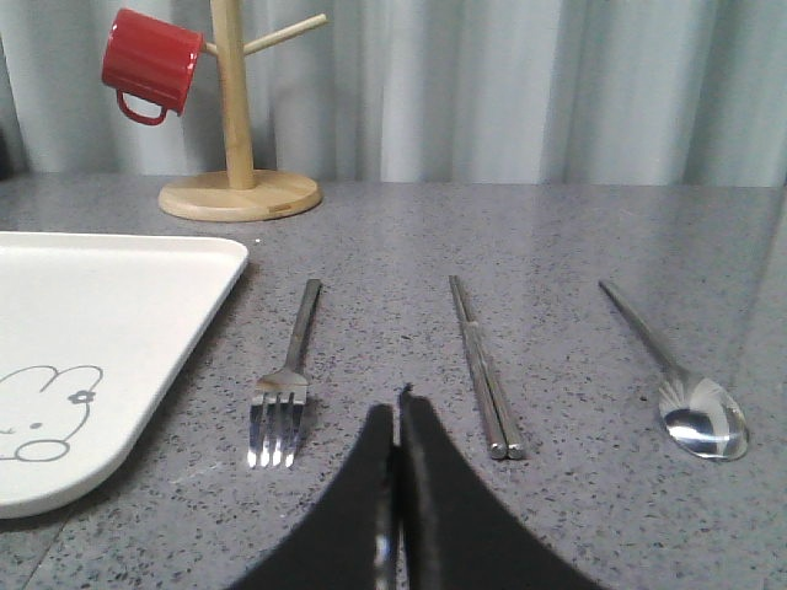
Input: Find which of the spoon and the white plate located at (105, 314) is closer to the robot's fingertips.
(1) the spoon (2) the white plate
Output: 1
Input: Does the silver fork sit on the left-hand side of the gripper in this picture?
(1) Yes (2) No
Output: 1
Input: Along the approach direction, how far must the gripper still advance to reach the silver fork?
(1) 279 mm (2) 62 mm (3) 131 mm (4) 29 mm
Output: 3
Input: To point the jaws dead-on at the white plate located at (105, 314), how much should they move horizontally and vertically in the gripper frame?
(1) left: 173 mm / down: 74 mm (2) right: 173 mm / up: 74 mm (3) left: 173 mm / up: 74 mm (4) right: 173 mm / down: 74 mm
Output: 1
